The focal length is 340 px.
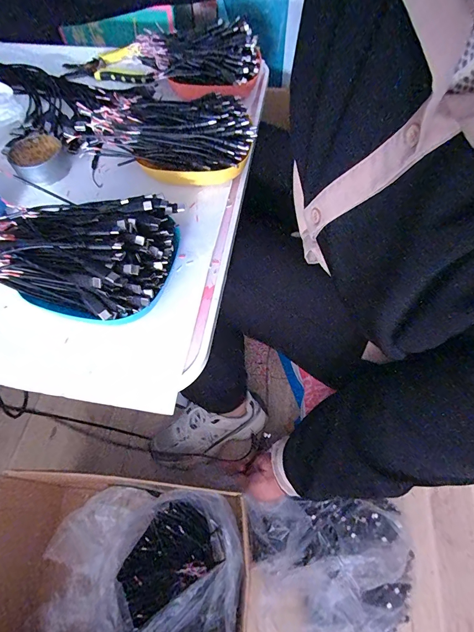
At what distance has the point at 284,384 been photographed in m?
0.82

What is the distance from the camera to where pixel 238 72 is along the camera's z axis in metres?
0.47

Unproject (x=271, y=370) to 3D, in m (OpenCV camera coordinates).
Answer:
(0.086, 0.136, 0.834)

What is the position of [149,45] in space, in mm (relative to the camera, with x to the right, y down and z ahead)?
(-120, -372, 460)

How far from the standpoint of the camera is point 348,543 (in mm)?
591

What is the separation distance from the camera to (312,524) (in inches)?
23.89

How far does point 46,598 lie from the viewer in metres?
0.56

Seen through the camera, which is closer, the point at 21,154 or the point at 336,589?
the point at 21,154

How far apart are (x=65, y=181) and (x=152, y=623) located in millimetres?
618

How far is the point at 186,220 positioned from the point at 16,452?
701 millimetres

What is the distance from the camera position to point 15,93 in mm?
514

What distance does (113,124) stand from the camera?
0.39 metres

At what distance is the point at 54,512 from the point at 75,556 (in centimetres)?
8.5

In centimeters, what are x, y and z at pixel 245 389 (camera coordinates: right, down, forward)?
(1.8, 15.5, 70.3)

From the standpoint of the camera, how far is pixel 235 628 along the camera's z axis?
43.7cm

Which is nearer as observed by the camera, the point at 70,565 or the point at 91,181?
the point at 91,181

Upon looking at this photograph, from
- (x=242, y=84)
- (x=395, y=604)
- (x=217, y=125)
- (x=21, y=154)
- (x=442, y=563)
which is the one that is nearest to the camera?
(x=217, y=125)

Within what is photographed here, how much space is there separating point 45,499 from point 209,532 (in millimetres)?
303

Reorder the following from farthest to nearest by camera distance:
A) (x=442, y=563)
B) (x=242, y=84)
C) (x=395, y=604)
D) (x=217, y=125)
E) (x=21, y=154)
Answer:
(x=442, y=563) > (x=395, y=604) > (x=242, y=84) > (x=21, y=154) > (x=217, y=125)

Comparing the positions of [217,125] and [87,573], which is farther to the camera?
[87,573]

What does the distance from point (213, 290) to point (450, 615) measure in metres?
0.77

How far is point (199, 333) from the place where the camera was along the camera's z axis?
309 millimetres

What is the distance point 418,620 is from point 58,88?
3.614 ft
